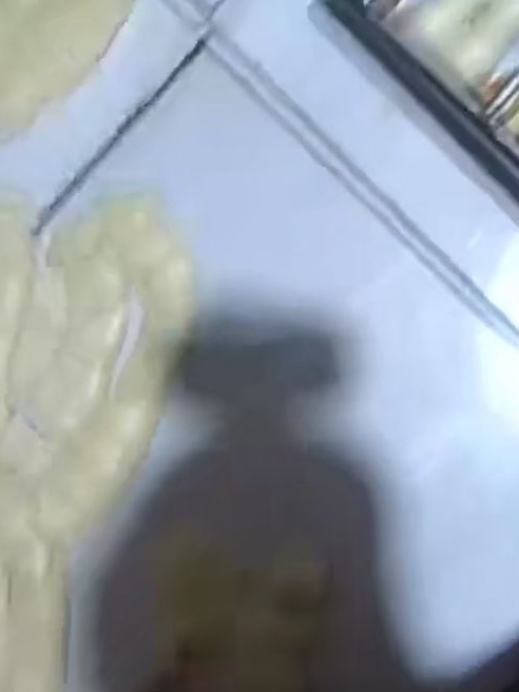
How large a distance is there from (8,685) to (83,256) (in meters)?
0.32

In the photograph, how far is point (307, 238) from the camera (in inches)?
21.96

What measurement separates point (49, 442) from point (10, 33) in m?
0.30

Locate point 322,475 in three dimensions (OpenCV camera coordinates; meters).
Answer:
(0.049, 0.100, 0.568)

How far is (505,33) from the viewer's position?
0.48 metres

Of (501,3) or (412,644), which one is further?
(412,644)

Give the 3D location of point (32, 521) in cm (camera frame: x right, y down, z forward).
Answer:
(-16.8, 13.2, 57.4)

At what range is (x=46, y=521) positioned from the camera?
1.873 feet

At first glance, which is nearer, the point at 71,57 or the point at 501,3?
the point at 501,3

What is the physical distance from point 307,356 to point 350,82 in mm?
201

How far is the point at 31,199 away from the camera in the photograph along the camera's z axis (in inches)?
22.60

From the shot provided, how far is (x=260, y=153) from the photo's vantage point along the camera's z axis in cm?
55.6

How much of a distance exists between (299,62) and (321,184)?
3.42 inches

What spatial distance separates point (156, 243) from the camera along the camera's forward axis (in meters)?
0.55

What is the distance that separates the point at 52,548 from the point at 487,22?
0.48 meters

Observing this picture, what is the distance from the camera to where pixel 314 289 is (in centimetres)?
56.3

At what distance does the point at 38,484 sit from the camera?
57.7 centimetres

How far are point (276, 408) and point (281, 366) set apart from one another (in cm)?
3.2

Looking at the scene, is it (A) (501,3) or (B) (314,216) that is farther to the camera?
(B) (314,216)

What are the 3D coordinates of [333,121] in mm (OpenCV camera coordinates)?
(55, -163, 544)

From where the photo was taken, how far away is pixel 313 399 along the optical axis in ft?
1.86
